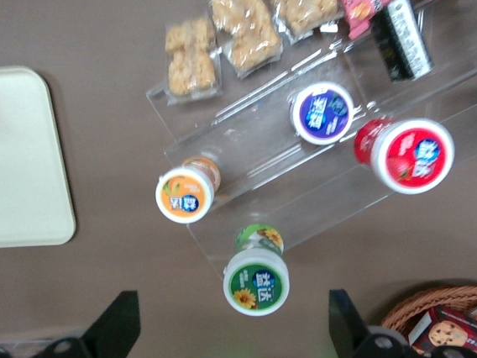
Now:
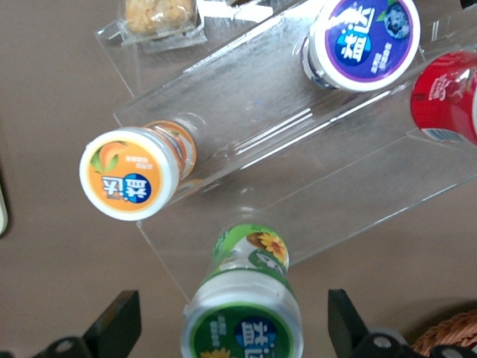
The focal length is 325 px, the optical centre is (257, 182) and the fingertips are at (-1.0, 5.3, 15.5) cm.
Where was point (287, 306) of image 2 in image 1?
[280, 265]
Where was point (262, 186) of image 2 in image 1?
[265, 200]
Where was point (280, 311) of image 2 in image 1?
[276, 268]
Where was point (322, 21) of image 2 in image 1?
[298, 104]
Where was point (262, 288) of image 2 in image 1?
[266, 256]
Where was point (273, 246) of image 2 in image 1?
[273, 237]
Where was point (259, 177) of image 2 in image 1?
[264, 194]
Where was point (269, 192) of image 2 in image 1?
[270, 203]
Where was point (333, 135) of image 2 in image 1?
[310, 167]
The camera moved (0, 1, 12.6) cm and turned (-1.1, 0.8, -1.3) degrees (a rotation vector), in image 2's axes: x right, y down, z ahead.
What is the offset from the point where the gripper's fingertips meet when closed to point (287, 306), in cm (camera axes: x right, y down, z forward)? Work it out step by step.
Match in image 1: (280, 265)
Lens distortion: small
Corrected for the turn = (280, 265) rotated by (1.1, -0.8, 1.3) degrees = (274, 259)
Disparity in y = 259 - 306 = -47 px
Pixels from centre = 259 - 182 = 77 px
Depth = (focal length × move down - pixels from centre × move ahead) / disparity = (325 × 1 - 77 × 12.6) / (-47) = (325 - 970.2) / (-47) = -645.2 / (-47) = 13.7 cm
Right of the camera = (x - centre x) × depth / focal length = (287 - 257) × 13.7 / 325 = 1.3 cm
Down from the camera = (y - centre y) × depth / focal length = (306 - 182) × 13.7 / 325 = 5.2 cm
From the fingertips = (right, down, depth) - fingertips = (1.3, 5.2, 13.7) - (-1.0, 5.3, 15.5) = (2.3, -0.1, -1.8) cm
Between the fingers? maybe
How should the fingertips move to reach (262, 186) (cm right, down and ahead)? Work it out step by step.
Match in image 1: (265, 200)
Lens distortion: small
Corrected for the turn = (265, 200) rotated by (1.1, -0.8, 1.3) degrees = (260, 194)
Disparity in y = 194 - 186 = 8 px, too small to triangulate
Depth by eye ≈ 34.7 cm
Right of the camera = (x - centre x) × depth / focal length = (262 - 257) × 34.7 / 325 = 0.5 cm
Down from the camera = (y - centre y) × depth / focal length = (186 - 182) × 34.7 / 325 = 0.4 cm
From the fingertips = (right, down, depth) - fingertips = (0.5, 0.4, 34.7) - (-1.0, 5.3, 15.5) = (1.5, -4.9, 19.2) cm
Between the fingers? no
